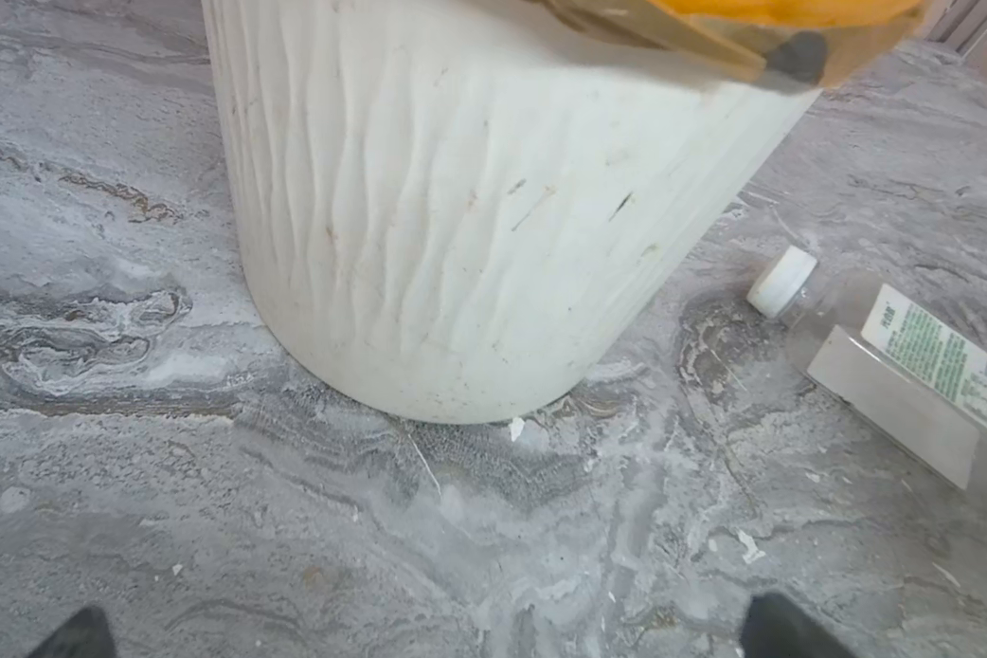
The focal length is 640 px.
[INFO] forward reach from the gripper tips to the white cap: 10 inches
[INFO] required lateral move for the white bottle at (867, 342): Right
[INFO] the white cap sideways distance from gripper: 8 inches to the right
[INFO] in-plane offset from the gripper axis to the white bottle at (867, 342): 9 inches to the right, 4 inches down
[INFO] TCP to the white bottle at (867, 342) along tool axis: 9 inches
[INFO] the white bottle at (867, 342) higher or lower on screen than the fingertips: Higher
